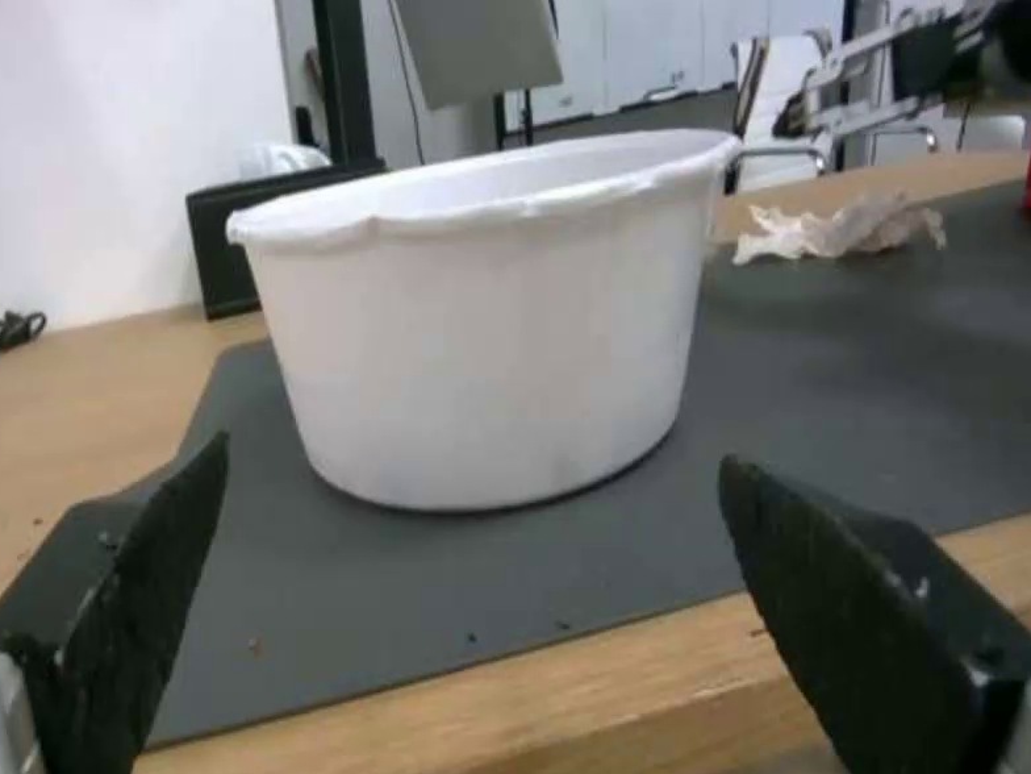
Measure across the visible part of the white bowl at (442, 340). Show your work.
Actual span ≈ 17.6 cm
Endpoints: (282, 368), (697, 296)
Span in pixels = sqrt((697 - 282)^2 + (368 - 296)^2) = 421 px
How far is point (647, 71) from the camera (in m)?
2.78
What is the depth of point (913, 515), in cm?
22.2
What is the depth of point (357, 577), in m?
0.24
